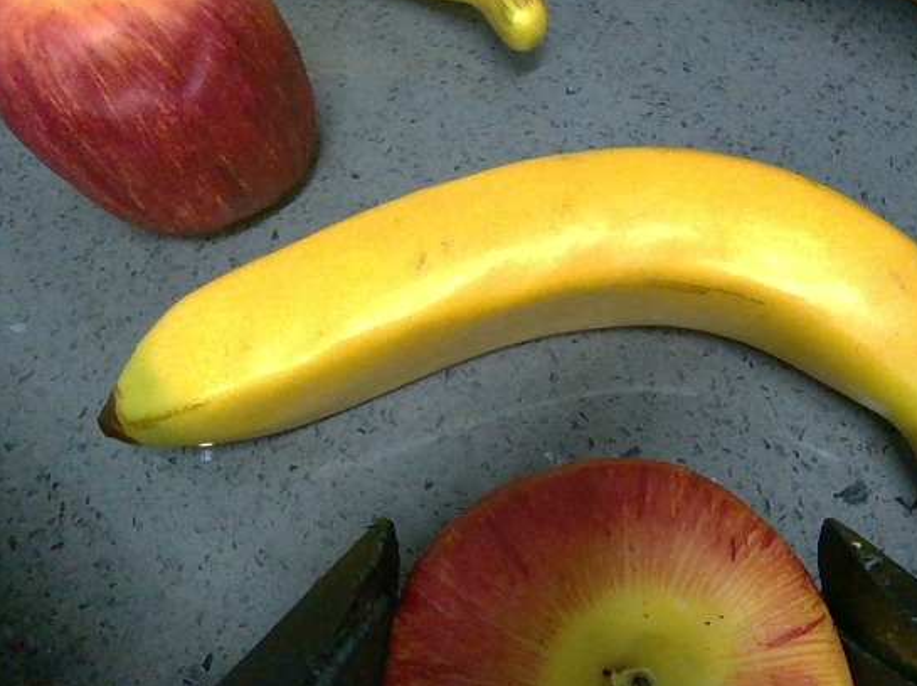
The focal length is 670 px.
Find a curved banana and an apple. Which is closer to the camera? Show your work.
Curved banana: at (742, 249), depth: about 13.7 cm
Apple: at (608, 626), depth: about 8.0 cm
Compare the depths: 8.0 < 13.7
Closer: apple
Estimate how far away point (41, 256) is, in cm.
18.1
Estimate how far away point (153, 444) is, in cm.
14.1
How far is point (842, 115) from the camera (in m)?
0.197
